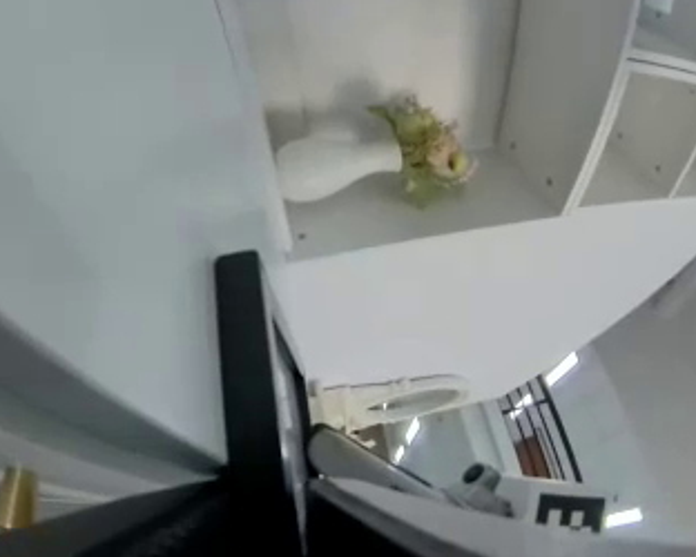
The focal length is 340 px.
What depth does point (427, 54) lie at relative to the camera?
0.57m

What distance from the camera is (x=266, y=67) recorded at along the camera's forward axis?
50.6cm

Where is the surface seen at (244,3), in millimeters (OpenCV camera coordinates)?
(-136, -423, 424)

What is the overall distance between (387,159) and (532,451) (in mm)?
4562

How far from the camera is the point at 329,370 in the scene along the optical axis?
4.400 feet

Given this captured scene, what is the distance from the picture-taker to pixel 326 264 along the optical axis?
56.1 centimetres

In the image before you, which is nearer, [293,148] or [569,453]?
[293,148]

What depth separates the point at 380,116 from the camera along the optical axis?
1.808 feet

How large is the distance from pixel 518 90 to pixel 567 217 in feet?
0.85

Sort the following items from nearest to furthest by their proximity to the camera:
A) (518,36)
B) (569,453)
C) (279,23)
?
(279,23) → (518,36) → (569,453)

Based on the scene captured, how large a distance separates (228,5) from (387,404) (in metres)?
1.96

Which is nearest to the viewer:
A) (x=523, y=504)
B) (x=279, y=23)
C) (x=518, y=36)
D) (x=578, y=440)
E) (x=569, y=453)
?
(x=523, y=504)

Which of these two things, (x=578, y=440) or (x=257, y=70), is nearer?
(x=257, y=70)

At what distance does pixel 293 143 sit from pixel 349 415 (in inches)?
57.62

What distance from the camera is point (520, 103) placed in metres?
0.62

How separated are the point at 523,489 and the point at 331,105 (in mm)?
628

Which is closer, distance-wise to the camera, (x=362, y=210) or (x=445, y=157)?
(x=445, y=157)

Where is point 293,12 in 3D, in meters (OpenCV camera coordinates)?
(-0.068, -0.423, 0.460)

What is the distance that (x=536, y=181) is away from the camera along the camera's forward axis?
2.076ft

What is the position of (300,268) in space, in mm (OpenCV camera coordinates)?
(-79, -17, 554)

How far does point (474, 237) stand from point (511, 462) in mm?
4044

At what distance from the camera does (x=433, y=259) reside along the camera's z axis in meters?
0.62

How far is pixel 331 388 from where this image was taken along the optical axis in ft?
5.20
